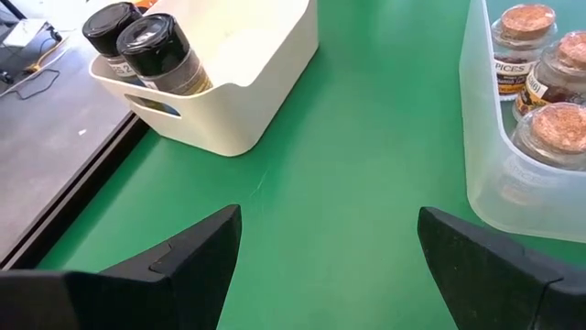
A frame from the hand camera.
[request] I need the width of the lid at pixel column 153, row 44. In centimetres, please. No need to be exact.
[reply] The width of the lid at pixel column 153, row 44 is 4cm.
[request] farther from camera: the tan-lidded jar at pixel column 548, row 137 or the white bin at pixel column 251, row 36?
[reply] Checking the tan-lidded jar at pixel column 548, row 137 against the white bin at pixel column 251, row 36, the farther from the camera turns out to be the white bin.
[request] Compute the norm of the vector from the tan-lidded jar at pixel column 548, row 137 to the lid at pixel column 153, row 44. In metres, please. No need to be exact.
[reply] The distance from the tan-lidded jar at pixel column 548, row 137 to the lid at pixel column 153, row 44 is 0.24m.
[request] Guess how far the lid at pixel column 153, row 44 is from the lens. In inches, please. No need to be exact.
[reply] In camera coordinates, the lid at pixel column 153, row 44 has a depth of 8in.
